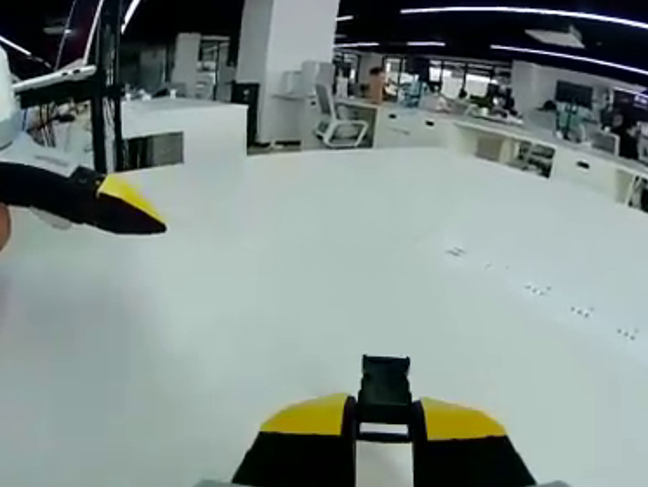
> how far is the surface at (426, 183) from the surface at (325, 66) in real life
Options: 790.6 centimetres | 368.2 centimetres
368.2 centimetres
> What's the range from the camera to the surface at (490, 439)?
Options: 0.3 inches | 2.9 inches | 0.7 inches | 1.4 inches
2.9 inches
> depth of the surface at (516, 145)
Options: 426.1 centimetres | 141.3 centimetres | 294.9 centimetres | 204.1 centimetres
294.9 centimetres
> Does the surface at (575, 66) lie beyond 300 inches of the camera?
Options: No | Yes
No
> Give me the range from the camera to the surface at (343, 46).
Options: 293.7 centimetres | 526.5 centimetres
526.5 centimetres
